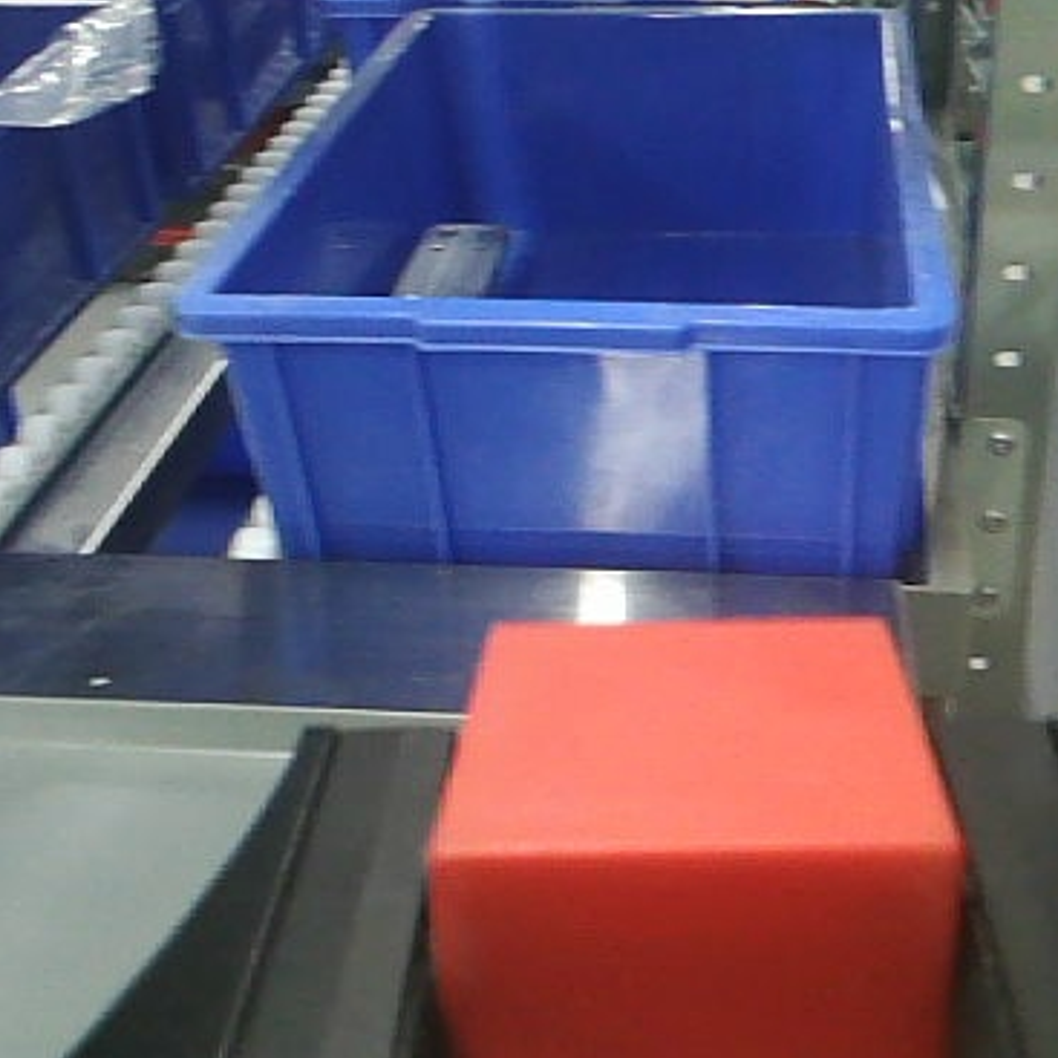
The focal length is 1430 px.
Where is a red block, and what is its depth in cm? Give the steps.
Pixel: (690, 886)
Edges: (428, 895), (964, 895)
Apparent span = 964 - 428 = 536 px
Real span ≈ 3.2 cm
Distance = focal length · real span / apparent span = 1430 · 3.2 / 536 = 8.5 cm
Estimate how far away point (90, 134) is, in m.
0.966
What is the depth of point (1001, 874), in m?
0.087
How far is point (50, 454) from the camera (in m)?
0.847
